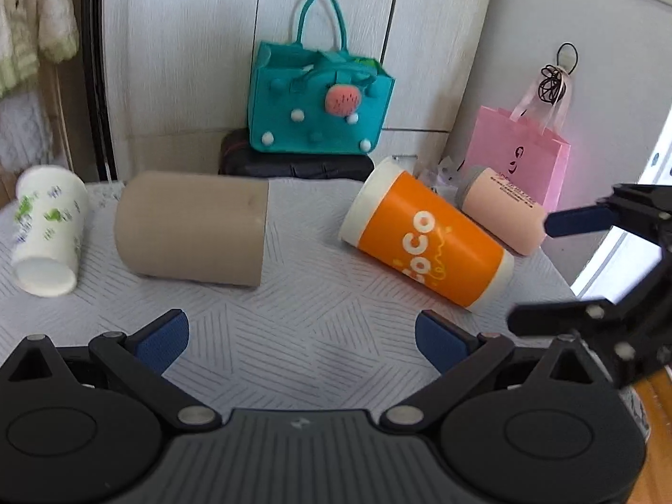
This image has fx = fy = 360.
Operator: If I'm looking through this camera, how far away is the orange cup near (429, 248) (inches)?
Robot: It's 9.6 in away.
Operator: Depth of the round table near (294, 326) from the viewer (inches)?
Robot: Approximately 9.3 in.
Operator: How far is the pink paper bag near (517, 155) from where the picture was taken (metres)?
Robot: Somewhere near 0.768 m.
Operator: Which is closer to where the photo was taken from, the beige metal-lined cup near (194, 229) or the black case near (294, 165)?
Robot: That's the beige metal-lined cup.
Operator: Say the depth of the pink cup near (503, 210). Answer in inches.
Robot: 13.1 in from the camera.
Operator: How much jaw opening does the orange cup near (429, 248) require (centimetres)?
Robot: I'd estimate 6.6 cm.
